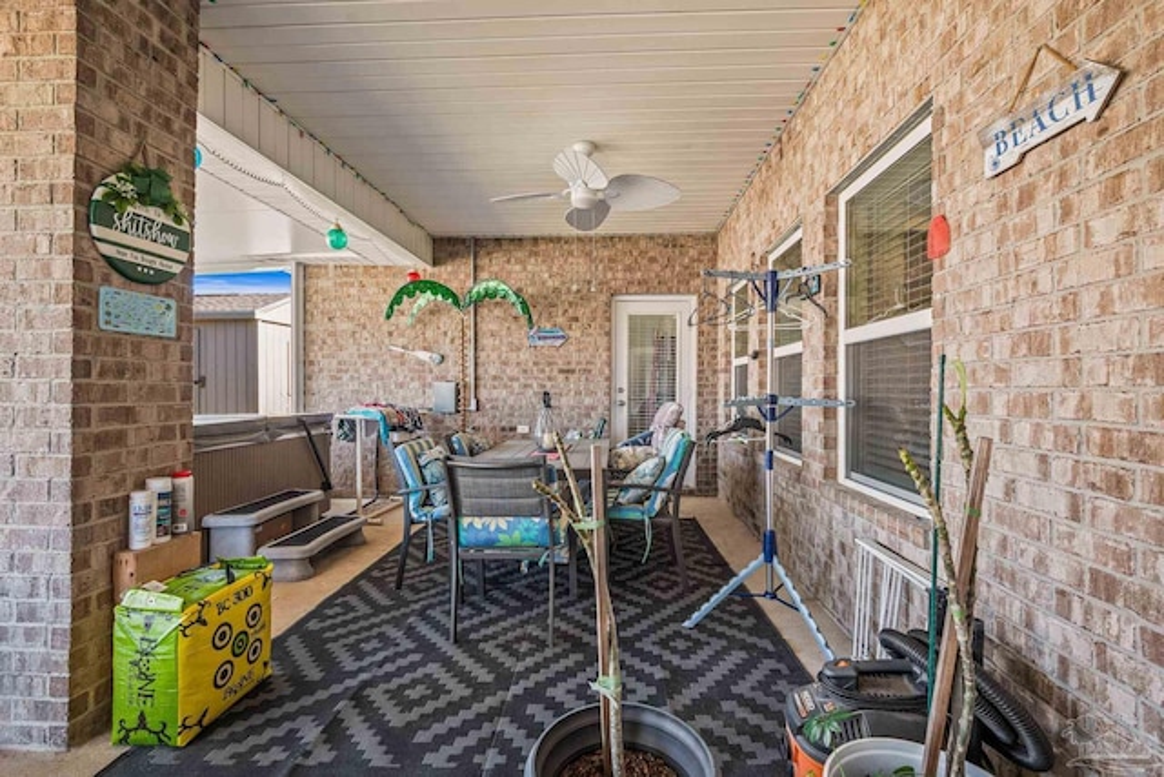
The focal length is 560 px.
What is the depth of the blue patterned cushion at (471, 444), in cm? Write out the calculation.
Edges: (448, 442), (489, 445)
Actual size ≈ 31.1 cm
Size in pixels = √((489 - 448)² + (445 - 442)²) = 41 px
Distance from the camera = focal length · actual size / size in pixels = 560 · 31.1 / 41 = 424.8 cm
